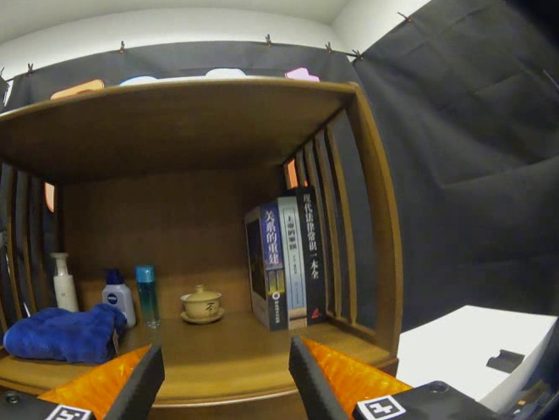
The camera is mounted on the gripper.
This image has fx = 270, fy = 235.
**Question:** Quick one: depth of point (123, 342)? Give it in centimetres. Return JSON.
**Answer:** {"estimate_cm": 34.8}

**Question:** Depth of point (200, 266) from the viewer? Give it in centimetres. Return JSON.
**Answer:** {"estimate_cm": 57.5}

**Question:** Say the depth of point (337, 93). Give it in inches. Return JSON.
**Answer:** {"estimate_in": 13.2}

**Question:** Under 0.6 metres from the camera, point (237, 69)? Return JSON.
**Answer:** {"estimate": false}

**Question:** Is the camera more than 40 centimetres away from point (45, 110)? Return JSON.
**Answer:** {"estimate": false}

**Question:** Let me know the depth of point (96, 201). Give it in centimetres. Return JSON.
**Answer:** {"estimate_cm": 52.7}

